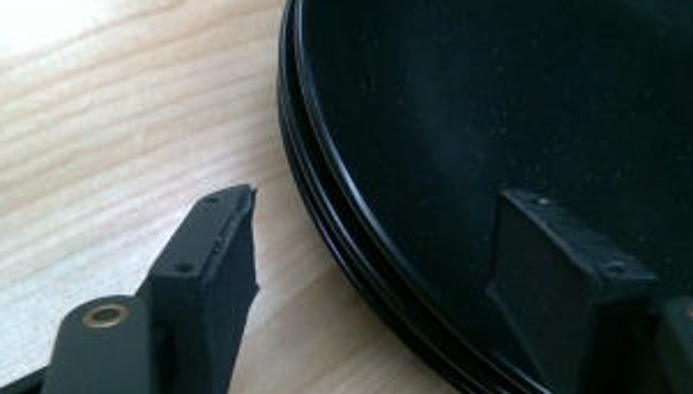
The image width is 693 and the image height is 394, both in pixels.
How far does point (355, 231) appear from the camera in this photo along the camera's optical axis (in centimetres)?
10.6

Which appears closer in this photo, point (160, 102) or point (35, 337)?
point (35, 337)

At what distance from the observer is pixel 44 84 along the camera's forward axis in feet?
0.509

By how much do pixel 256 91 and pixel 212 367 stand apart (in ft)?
0.407

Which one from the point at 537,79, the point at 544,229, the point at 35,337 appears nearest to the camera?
the point at 544,229

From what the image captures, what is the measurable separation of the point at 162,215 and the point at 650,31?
20.5 cm

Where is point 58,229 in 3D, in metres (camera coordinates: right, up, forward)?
(-0.080, -0.009, 0.135)

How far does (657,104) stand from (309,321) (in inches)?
6.33

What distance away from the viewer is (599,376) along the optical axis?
7.2 cm

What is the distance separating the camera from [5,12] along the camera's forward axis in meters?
0.164

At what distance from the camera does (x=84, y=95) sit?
15.7 cm

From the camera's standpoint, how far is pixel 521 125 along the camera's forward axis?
0.599ft

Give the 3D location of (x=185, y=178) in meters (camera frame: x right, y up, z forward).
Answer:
(-0.050, 0.006, 0.154)

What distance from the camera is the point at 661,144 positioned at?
0.192m

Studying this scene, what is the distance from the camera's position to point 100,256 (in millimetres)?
135

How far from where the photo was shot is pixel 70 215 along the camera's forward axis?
138mm

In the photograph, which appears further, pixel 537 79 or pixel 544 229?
pixel 537 79

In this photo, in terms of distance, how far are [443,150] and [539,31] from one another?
3.01 inches

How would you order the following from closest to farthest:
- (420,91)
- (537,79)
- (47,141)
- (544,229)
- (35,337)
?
(544,229) → (35,337) → (47,141) → (420,91) → (537,79)

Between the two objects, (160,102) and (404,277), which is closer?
(404,277)

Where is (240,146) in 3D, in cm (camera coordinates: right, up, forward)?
(-3.5, 1.7, 16.5)

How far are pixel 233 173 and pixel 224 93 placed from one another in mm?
33

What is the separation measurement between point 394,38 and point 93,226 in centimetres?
11.4
